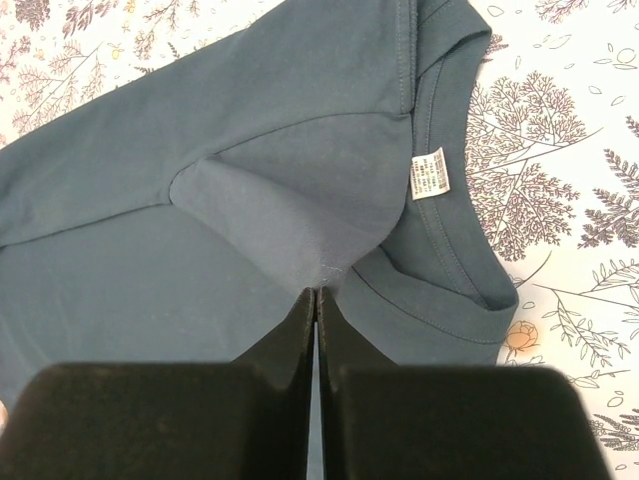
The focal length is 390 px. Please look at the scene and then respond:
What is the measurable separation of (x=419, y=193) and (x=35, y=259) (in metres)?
0.441

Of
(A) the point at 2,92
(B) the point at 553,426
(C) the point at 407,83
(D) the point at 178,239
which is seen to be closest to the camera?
(B) the point at 553,426

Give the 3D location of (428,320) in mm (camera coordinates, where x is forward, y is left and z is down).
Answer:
(258, -72, 50)

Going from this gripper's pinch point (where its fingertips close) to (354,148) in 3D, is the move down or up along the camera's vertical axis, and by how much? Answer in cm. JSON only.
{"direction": "up", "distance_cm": 8.2}

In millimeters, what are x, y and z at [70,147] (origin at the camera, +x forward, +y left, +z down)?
(381, 245, -95)

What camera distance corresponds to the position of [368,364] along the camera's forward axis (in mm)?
78

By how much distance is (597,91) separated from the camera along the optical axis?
0.204 metres

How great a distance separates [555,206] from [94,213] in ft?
1.284

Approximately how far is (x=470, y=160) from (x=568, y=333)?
0.117 meters

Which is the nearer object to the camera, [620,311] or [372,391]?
[372,391]

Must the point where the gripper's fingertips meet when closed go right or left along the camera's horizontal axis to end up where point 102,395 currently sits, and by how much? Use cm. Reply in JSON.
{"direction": "left", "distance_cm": 1.7}

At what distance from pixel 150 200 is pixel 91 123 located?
0.098 meters

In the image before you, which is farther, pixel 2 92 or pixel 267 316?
pixel 2 92

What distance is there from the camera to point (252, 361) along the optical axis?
0.080m

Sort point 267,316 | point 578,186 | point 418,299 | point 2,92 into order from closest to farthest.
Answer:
1. point 578,186
2. point 418,299
3. point 267,316
4. point 2,92

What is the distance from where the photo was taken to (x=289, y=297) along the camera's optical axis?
30.5cm

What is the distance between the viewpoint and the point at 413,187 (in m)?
0.244

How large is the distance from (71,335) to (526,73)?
495mm

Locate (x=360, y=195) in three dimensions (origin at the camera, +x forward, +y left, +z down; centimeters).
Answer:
(25.9, -2.7, -3.2)

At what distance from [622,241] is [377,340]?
157 millimetres

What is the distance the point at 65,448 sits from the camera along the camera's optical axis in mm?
30

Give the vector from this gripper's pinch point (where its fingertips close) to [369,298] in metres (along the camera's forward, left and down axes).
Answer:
(0.126, -0.036, 0.019)

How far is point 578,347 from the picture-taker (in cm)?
22.7

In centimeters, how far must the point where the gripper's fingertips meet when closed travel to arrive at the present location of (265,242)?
9.7

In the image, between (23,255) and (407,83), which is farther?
(23,255)

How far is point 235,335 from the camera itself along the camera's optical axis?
13.16 inches

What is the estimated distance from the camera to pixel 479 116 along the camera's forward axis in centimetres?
23.0
